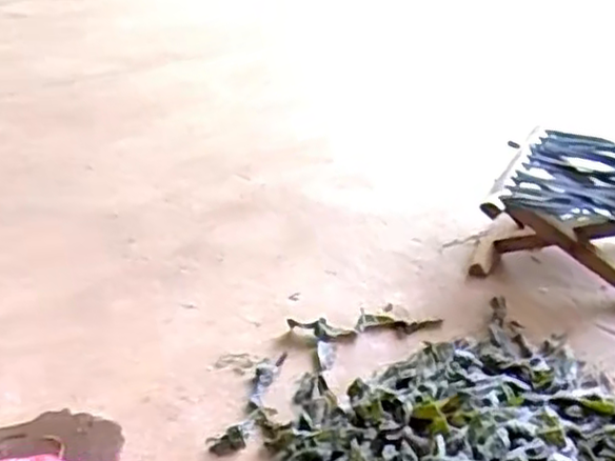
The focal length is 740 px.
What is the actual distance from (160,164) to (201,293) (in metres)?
0.397

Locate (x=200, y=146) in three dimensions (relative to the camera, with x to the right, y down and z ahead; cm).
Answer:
(-20.4, -16.0, 141.8)

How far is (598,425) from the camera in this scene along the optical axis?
0.770 meters

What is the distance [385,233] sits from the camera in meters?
1.141

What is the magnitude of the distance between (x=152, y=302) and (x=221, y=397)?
0.235 m

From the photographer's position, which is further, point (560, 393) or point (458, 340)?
point (458, 340)

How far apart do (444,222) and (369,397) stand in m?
0.466

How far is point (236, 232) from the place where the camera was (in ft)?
4.037

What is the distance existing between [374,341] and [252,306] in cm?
18.6

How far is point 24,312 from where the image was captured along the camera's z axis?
3.572ft

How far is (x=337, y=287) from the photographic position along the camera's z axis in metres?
1.078

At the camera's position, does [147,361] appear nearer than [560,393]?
No

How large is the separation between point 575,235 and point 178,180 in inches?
28.65

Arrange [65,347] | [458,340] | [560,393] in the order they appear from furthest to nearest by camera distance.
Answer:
[65,347]
[458,340]
[560,393]

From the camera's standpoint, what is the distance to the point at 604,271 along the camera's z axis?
1.026 m

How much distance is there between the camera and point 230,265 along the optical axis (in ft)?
3.819

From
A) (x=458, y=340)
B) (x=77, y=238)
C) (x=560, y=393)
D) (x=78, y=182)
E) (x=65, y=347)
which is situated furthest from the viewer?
(x=78, y=182)

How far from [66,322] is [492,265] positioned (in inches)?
24.97

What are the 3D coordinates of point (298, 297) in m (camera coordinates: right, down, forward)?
(-0.013, 0.097, 1.067)

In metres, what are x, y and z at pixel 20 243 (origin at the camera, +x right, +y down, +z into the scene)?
(-0.455, 0.021, 1.187)

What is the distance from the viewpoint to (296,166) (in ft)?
4.869

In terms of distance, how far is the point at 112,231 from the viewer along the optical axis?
48.55 inches

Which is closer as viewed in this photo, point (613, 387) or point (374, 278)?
point (613, 387)
